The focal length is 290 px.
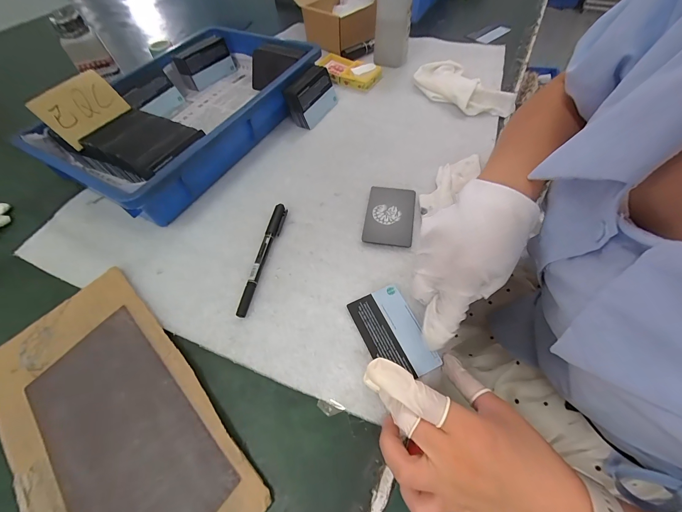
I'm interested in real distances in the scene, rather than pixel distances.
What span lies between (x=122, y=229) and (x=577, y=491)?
47.2cm

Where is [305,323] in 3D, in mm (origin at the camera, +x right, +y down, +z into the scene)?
(-34, 65, 281)

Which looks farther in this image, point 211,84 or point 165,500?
point 211,84

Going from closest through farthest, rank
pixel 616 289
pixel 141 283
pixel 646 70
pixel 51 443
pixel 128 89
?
pixel 616 289
pixel 646 70
pixel 51 443
pixel 141 283
pixel 128 89

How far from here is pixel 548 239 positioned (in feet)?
0.76

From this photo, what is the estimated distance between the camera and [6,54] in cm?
66.3

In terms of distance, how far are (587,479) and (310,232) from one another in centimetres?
29.9

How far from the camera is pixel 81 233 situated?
35.5 centimetres

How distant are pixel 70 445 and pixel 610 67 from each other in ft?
1.69

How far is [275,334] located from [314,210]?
15.4cm

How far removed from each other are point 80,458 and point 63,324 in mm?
129

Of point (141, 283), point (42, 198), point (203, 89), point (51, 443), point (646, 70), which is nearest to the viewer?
point (646, 70)

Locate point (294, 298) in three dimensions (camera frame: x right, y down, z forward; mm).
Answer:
(-47, 43, 296)

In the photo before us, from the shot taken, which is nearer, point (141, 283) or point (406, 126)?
point (141, 283)

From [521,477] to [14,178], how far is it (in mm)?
664

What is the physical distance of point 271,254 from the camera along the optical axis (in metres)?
0.32

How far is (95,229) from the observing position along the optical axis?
35.7cm

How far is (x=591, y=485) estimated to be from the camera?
0.614ft

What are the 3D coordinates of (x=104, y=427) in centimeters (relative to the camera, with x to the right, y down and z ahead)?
(-18.9, 13.7, 23.5)

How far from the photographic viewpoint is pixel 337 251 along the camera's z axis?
1.054 feet

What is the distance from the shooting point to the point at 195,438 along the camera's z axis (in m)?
0.23

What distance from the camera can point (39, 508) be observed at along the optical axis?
0.21 metres
